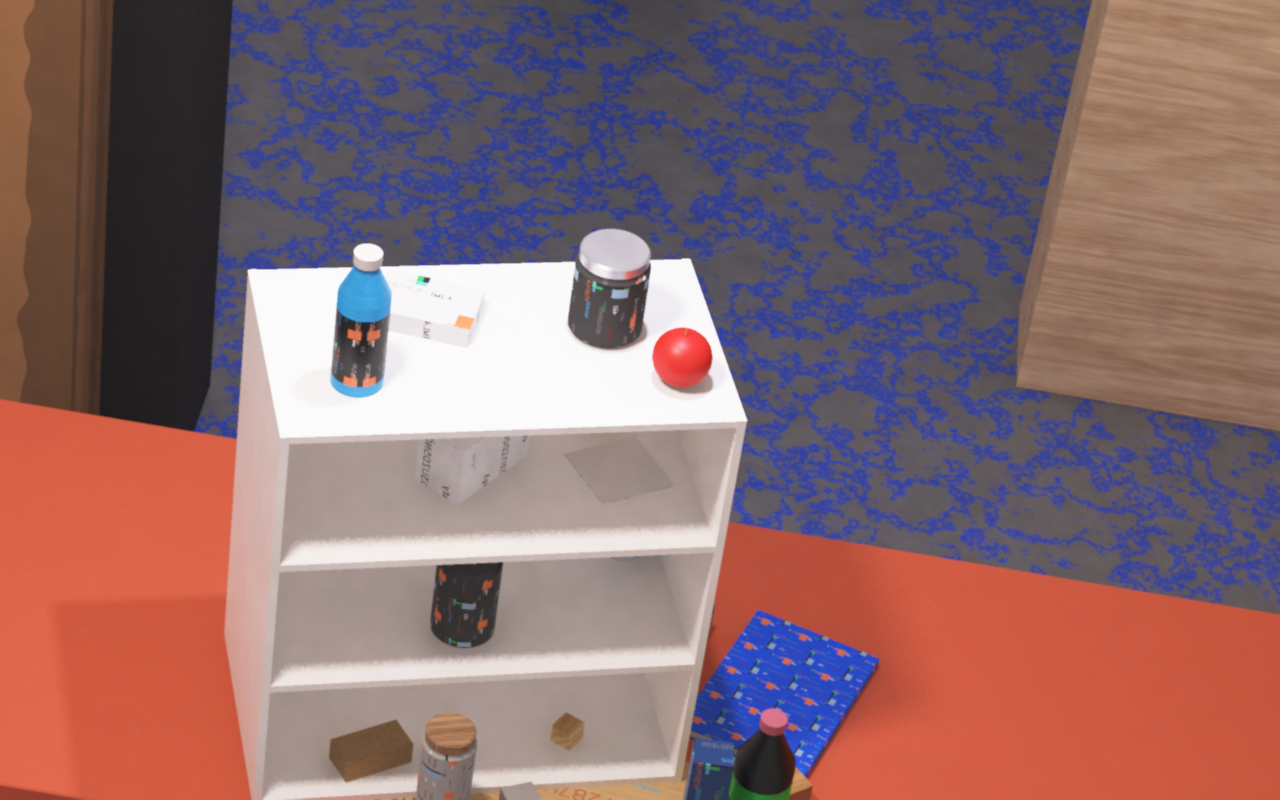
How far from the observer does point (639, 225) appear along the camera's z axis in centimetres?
611.5

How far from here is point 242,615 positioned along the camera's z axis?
4.048 meters

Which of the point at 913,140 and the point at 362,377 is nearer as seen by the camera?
the point at 362,377

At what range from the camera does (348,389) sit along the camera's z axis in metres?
3.735

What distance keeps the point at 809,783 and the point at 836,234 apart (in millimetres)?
2189

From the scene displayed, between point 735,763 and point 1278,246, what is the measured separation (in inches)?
79.99

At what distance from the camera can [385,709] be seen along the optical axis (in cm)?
415.1

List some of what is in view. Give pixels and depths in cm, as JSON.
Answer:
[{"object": "jar", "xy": [447, 758], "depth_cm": 393.8}]

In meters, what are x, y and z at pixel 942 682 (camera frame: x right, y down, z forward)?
(0.372, 0.347, 4.324)

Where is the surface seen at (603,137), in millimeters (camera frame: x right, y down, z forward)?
(-66, -471, 6313)

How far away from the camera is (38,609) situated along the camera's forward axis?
13.874 ft

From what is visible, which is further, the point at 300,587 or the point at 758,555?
the point at 758,555

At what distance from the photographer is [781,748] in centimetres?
393.3

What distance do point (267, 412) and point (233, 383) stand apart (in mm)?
1887

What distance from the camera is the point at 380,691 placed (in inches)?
164.32

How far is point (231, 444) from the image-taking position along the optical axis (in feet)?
14.803

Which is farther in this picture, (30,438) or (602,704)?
(30,438)

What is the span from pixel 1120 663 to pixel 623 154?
213.2 centimetres
